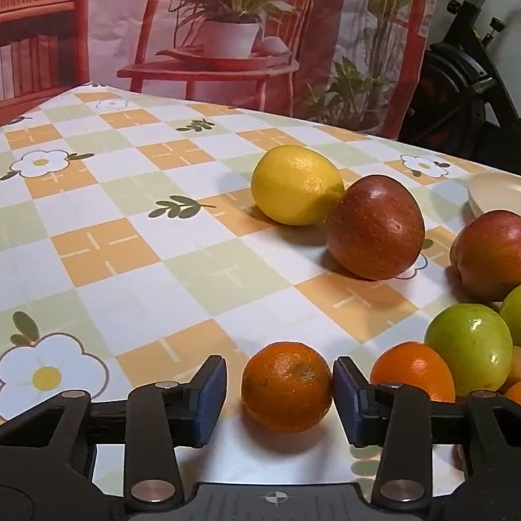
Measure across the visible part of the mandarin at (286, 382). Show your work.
Actual size ≈ 3.4 cm
Edges: (286, 341), (286, 433)
Size in the image = 433 - 341 = 92 px
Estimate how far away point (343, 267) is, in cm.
27.4
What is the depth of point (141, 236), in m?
0.27
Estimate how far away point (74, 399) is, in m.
0.09
